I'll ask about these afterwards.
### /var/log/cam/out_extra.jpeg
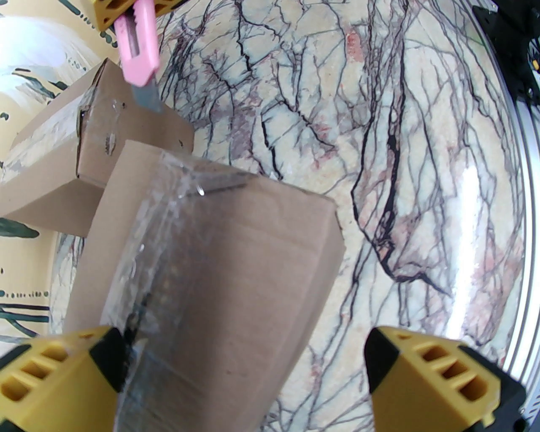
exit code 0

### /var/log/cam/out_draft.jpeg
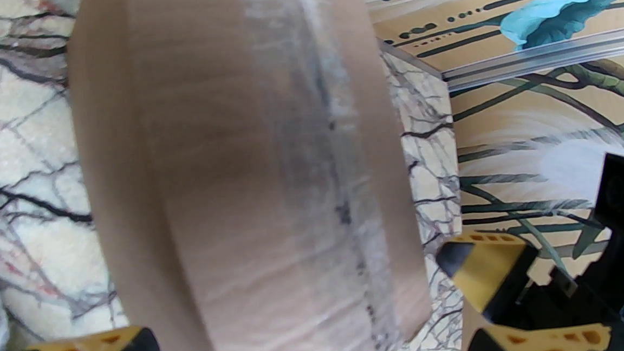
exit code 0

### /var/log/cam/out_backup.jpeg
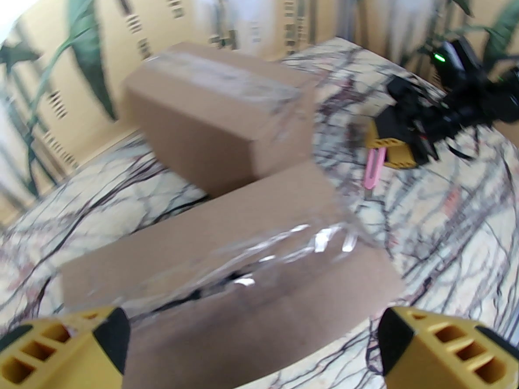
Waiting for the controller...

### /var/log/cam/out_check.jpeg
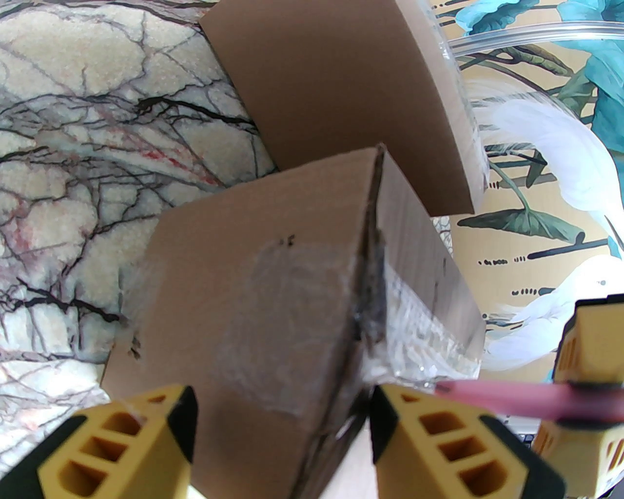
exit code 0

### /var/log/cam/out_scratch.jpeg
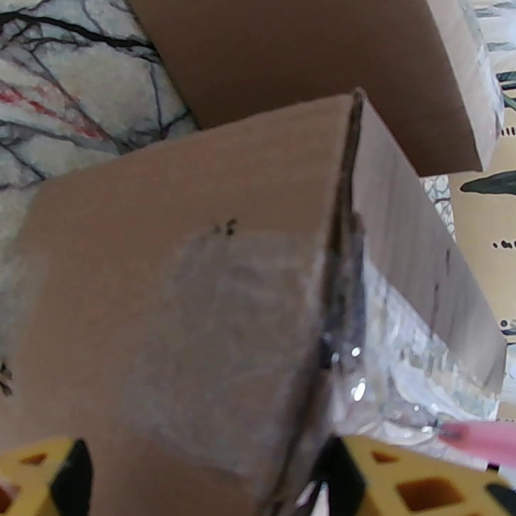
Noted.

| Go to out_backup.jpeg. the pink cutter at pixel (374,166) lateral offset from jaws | right: 20.5cm |
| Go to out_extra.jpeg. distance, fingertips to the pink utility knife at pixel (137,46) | 14.3cm |
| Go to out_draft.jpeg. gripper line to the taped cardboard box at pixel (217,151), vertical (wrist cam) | up: 3.8cm |
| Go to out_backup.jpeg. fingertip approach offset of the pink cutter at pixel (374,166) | 32.0cm |
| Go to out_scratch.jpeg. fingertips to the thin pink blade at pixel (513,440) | 7.3cm |
